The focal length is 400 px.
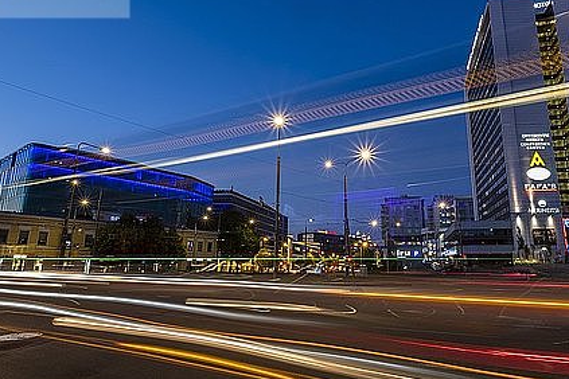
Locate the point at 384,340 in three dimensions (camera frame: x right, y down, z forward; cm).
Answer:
(222, 334, 851)

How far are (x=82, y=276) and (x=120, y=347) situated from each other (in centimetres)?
3075

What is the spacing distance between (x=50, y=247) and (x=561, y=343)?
77.8 meters

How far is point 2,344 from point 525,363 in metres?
10.8

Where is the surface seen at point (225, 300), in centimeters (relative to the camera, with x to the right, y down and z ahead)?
(-244, 476, 1736)

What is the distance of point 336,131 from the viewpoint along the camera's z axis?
22.5 metres

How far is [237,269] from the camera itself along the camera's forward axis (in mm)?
58247

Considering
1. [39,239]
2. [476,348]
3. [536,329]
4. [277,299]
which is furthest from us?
[39,239]

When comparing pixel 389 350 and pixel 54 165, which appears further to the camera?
pixel 54 165

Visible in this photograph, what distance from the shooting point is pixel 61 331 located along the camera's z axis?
1113 cm

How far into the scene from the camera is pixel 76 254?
74257 millimetres

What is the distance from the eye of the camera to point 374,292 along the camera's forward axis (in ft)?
64.1

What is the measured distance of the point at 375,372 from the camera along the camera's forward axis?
620 centimetres

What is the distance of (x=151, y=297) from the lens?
62.0 feet

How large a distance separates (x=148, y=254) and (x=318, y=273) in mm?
30437

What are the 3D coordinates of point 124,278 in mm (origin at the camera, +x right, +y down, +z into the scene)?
(-12608, 7201, 33515)

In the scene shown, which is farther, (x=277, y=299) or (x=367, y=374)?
(x=277, y=299)

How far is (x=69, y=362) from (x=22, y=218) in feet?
236

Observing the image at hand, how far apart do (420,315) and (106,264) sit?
55982mm

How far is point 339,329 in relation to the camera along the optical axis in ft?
32.7

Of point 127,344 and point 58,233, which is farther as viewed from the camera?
point 58,233

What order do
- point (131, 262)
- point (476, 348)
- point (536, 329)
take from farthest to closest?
1. point (131, 262)
2. point (536, 329)
3. point (476, 348)

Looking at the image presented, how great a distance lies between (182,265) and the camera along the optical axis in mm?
72650
